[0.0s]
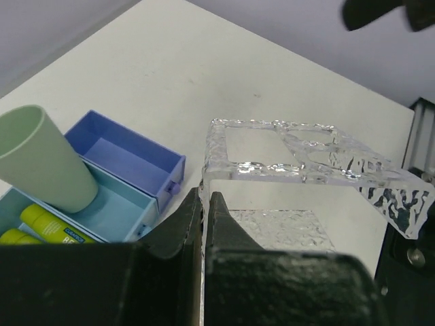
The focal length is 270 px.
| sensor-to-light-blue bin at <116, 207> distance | 40.3 cm |
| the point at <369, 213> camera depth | 46.2 cm |
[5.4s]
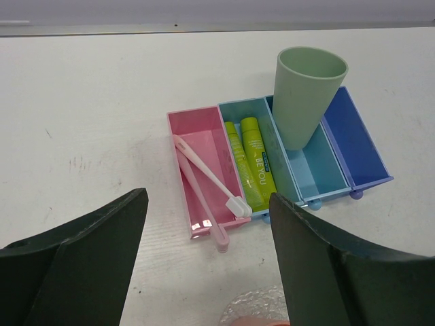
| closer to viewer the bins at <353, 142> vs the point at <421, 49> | the bins at <353, 142> |
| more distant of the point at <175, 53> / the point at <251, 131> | the point at <175, 53> |
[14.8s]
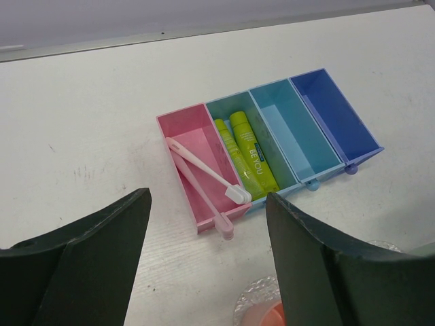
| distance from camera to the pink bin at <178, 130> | 42.8 cm |
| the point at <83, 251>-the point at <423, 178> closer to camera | the point at <83, 251> |
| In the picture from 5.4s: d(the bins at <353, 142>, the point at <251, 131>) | 17.2 cm |
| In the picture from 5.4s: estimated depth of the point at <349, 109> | 43.1 cm |
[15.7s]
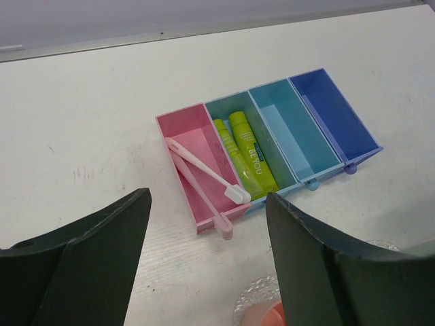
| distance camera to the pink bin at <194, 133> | 44.8 cm |
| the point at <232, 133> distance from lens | 45.0 cm |
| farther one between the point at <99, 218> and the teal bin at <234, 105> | the teal bin at <234, 105> |
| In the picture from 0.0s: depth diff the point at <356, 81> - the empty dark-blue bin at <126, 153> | 20.1 cm |
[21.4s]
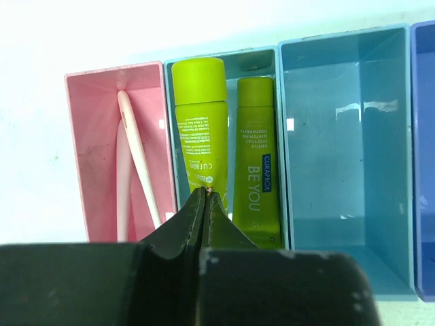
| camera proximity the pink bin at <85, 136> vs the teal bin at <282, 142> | the teal bin |
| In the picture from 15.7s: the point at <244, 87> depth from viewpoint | 50.5 cm |
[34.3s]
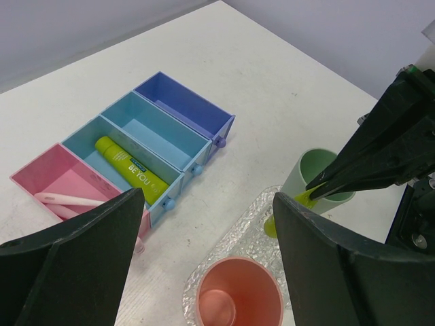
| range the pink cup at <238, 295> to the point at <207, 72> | 48.0 cm |
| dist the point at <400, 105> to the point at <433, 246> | 43.4 cm |
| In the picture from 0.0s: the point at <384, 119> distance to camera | 57.6 cm |
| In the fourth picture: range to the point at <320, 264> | 7.0 cm |
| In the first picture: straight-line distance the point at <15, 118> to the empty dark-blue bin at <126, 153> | 16.8 cm |
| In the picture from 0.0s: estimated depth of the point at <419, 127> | 58.2 cm |
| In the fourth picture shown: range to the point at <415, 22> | 63.6 cm |
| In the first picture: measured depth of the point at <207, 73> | 56.8 cm |
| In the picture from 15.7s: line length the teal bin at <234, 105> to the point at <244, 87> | 9.6 cm |
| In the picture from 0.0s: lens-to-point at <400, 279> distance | 41.3 cm |
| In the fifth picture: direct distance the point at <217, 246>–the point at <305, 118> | 18.2 cm |
